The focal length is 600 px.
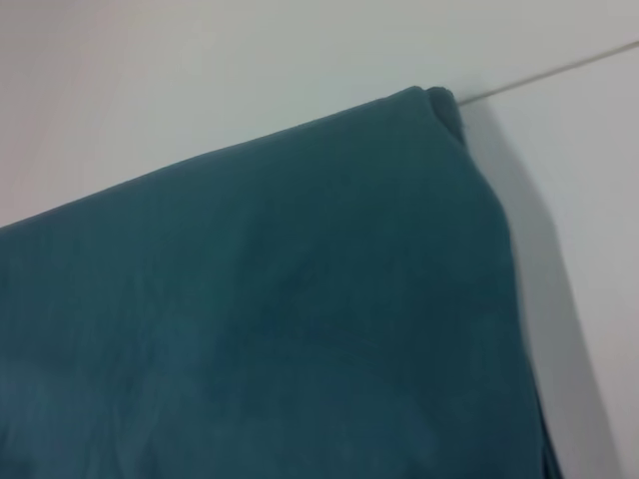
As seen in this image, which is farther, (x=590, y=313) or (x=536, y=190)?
(x=536, y=190)

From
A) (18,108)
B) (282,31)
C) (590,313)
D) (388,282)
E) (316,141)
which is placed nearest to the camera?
(590,313)

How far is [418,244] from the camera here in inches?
10.19

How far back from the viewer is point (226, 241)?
0.301 meters

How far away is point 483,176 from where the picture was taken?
0.271 meters

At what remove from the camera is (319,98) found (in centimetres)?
34.1

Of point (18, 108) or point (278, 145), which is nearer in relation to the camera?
point (278, 145)

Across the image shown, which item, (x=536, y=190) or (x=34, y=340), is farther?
(x=34, y=340)

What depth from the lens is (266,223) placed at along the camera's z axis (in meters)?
0.297

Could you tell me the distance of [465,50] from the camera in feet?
1.029

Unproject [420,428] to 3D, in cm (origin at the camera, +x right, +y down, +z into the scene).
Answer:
(3.5, 6.7, 22.0)

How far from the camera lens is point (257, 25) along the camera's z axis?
401 millimetres

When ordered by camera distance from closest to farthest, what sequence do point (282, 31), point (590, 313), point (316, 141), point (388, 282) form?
point (590, 313) < point (388, 282) < point (316, 141) < point (282, 31)

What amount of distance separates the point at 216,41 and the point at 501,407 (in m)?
0.308

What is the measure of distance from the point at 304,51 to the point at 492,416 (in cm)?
24.5

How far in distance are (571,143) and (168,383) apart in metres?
0.206

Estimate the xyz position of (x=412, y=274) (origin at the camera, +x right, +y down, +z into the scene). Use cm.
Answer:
(3.7, 1.4, 25.3)

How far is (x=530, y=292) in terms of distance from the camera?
234mm

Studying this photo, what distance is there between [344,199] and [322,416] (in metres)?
0.102

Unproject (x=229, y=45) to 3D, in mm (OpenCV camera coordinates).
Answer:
(-64, -130, 402)

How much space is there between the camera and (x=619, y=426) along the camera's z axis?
0.655 ft

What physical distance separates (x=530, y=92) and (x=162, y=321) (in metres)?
0.206

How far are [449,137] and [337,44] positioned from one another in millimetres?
113
